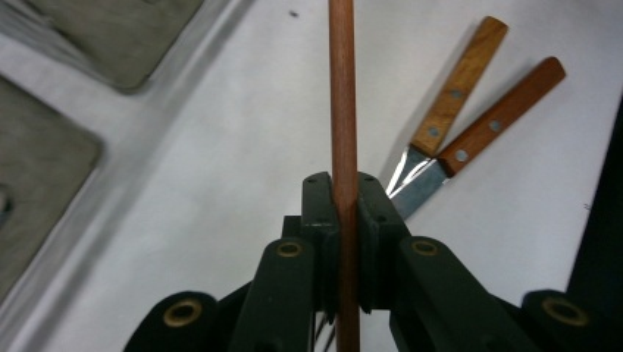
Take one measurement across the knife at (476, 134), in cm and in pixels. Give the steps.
True span ~ 1.3 cm
Opposite edges: (470, 126), (486, 145)
Apparent span = sqrt((486 - 470)**2 + (145 - 126)**2) = 25 px
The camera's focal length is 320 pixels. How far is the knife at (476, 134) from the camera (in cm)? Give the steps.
Distance = focal length * true span / apparent span = 320 * 1.3 / 25 = 16.6 cm
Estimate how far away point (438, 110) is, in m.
0.16
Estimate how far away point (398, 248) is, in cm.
7.1
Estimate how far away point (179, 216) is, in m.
0.15
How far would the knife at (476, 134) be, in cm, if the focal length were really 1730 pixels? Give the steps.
Distance = focal length * true span / apparent span = 1730 * 1.3 / 25 = 90.0 cm
